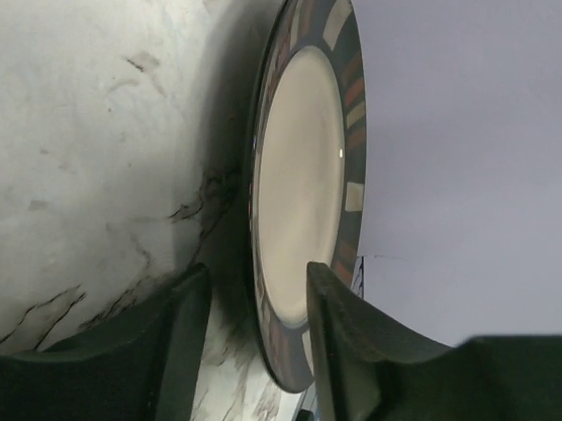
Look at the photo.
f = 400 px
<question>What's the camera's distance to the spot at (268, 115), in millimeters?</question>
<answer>about 162 mm</answer>
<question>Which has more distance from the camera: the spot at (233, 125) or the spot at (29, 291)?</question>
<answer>the spot at (233, 125)</answer>
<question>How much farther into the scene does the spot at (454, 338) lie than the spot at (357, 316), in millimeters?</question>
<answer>about 384 mm</answer>
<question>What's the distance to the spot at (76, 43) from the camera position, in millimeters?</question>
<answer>about 94 mm</answer>
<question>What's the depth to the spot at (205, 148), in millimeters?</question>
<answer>about 150 mm</answer>
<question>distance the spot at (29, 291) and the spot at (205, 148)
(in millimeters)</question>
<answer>about 81 mm</answer>
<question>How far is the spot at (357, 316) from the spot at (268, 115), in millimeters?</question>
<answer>about 98 mm</answer>
